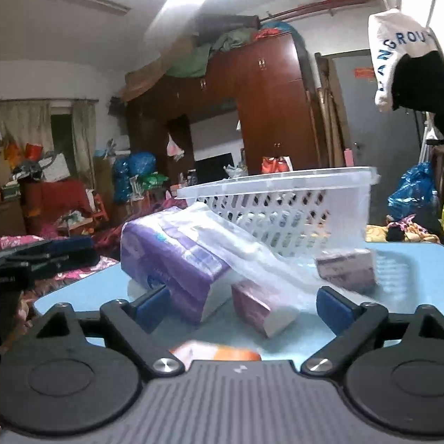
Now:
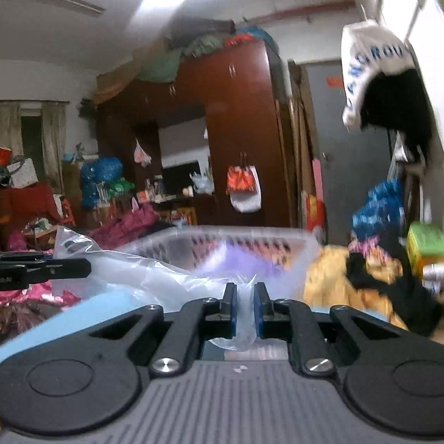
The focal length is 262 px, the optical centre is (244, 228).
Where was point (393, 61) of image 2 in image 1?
[417, 45]
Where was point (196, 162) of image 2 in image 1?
[229, 154]
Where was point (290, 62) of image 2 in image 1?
[317, 55]
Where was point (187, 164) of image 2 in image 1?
[220, 157]
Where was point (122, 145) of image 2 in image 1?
[154, 139]
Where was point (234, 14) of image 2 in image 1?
[258, 9]
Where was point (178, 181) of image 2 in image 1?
[212, 173]
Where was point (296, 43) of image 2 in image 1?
[321, 36]
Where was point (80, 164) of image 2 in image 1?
[113, 160]
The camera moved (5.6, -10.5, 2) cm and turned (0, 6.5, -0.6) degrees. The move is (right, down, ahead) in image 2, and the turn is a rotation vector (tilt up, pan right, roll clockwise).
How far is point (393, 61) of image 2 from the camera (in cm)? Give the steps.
Match in image 1: (417, 45)
Lens distortion: too large to triangulate
Depth ≈ 97.3 cm
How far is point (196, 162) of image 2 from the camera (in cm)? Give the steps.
Match in image 1: (229, 154)
Lens distortion: small
With the camera's turn undone = (229, 154) rotated by (0, -6.5, 0.6) degrees = (200, 153)
Shift in y = 153 - 162 = -9 px, too small to triangulate
Depth ≈ 307.4 cm
